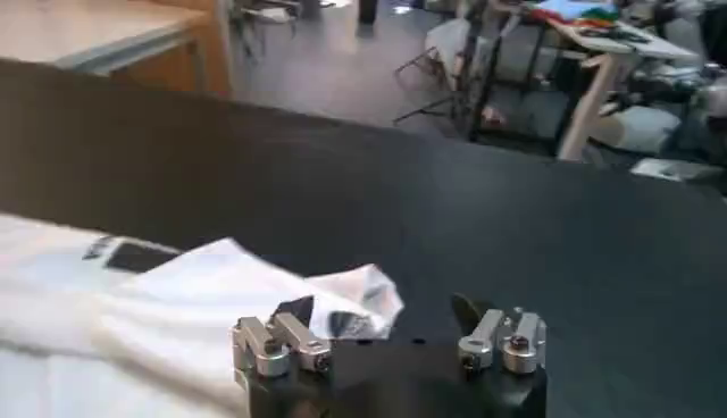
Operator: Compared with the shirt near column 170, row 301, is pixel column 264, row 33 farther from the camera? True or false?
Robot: True
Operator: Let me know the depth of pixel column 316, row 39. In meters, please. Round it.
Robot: It's roughly 4.18 meters from the lens.
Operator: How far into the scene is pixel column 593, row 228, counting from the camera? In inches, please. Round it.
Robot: The depth is 17 inches.
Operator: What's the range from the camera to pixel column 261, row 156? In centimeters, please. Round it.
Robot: That's 51 centimeters.
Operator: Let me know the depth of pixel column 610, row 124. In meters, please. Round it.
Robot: Its depth is about 2.34 meters.
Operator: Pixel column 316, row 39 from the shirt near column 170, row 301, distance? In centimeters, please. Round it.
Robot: I'd say 442 centimeters.
